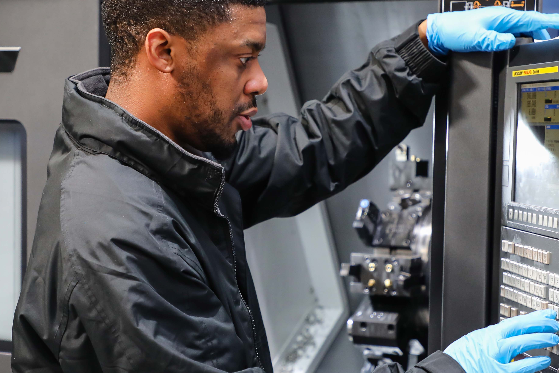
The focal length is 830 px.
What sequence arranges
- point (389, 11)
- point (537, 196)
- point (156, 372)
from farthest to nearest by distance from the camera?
point (389, 11) > point (537, 196) > point (156, 372)

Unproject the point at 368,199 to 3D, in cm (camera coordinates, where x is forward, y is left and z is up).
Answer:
(317, -34, -5)

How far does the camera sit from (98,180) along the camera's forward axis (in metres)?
1.21

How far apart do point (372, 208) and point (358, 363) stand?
1.07 m

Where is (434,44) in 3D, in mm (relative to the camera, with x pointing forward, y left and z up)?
(1564, -287, 263)

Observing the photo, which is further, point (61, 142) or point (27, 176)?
point (27, 176)

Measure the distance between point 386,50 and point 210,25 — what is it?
49 cm

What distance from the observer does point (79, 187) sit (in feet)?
3.96

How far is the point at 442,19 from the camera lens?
1.53m

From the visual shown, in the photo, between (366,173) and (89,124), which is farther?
(366,173)

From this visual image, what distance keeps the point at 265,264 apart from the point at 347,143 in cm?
151

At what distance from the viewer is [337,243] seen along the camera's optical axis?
3478mm

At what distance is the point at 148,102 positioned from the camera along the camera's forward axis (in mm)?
1306

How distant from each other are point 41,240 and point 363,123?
71 cm

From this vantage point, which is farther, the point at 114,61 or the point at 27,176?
the point at 27,176

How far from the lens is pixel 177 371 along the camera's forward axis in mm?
1099

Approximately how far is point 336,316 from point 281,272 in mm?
341

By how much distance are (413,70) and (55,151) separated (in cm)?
68

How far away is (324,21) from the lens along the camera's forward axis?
117 inches

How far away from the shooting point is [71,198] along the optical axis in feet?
3.94

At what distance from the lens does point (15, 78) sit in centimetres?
193

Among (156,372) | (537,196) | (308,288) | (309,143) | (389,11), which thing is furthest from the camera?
(308,288)

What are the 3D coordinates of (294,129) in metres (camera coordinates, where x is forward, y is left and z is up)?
(1.74, -0.03, 0.12)
